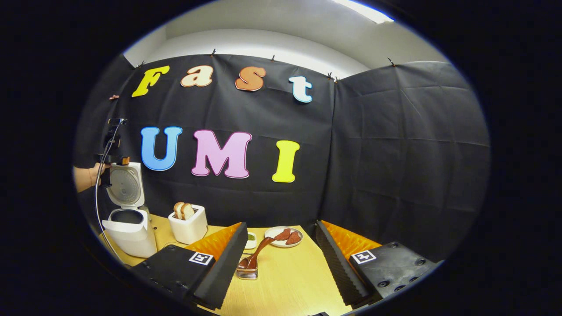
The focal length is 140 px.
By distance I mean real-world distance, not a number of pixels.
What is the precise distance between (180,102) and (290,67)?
88.7 cm

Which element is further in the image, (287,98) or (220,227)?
(287,98)

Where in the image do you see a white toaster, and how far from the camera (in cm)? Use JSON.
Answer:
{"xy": [190, 226], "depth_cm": 43.1}

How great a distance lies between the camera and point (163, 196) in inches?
26.13

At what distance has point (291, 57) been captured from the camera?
3.268 ft

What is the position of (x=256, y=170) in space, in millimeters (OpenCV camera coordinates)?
(-151, 62, 846)

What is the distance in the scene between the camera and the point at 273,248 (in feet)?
1.736

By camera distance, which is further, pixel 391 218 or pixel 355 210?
pixel 355 210

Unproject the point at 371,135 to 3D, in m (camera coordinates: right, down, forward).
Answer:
(0.563, -0.180, 0.748)

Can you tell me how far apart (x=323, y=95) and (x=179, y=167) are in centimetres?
120.5

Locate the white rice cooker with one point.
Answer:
(129, 234)

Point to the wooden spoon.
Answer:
(258,250)

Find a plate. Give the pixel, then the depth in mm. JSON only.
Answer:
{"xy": [285, 239], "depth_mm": 594}

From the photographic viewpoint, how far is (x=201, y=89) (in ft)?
2.383

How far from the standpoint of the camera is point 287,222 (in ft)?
3.023

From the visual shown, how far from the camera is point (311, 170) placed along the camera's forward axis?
95.7 cm

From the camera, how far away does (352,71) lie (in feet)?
5.032

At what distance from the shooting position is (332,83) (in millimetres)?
1062

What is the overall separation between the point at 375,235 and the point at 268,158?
0.860m

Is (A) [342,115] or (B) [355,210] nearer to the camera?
(B) [355,210]

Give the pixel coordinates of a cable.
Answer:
(98, 206)

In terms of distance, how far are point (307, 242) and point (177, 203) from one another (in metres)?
0.645

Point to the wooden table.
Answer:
[290,281]
